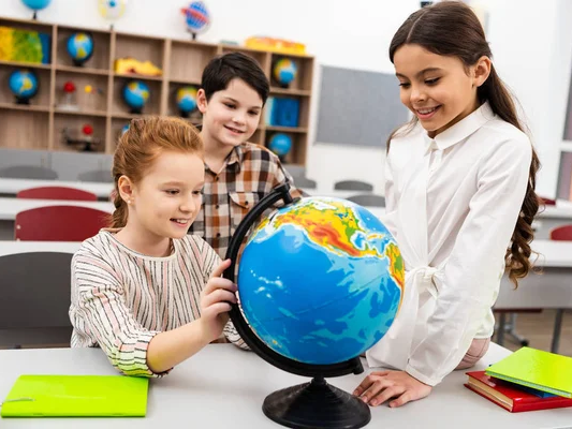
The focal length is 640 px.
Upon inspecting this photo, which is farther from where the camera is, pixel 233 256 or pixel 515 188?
pixel 515 188

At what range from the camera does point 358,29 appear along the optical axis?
7.27m

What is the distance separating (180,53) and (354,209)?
608cm

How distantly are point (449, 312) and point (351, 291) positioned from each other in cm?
39

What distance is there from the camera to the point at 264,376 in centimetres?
124

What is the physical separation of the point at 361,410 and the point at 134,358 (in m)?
0.41

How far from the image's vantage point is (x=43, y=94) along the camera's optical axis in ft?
21.2

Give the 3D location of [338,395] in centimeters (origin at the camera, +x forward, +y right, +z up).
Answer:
(109, 9, -31)

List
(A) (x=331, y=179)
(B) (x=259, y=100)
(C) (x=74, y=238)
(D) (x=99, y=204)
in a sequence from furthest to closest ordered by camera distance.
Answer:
1. (A) (x=331, y=179)
2. (D) (x=99, y=204)
3. (C) (x=74, y=238)
4. (B) (x=259, y=100)

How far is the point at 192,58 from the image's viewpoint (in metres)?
6.75

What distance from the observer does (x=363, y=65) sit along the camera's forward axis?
24.0 feet

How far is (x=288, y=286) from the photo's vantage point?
91cm

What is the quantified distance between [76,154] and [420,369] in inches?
221

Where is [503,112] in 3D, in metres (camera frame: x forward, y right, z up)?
(1.38, 0.47, 0.22)

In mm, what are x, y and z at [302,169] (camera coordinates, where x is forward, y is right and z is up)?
(6881, 174, 481)

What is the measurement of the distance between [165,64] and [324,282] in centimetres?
584

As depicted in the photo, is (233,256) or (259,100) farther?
(259,100)

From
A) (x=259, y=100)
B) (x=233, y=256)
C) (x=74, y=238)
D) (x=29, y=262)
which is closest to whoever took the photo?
(x=233, y=256)

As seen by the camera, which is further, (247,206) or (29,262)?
(247,206)

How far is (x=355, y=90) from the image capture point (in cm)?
729

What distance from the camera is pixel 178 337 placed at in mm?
1104

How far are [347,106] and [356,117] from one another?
0.17 meters

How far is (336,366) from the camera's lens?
105 cm
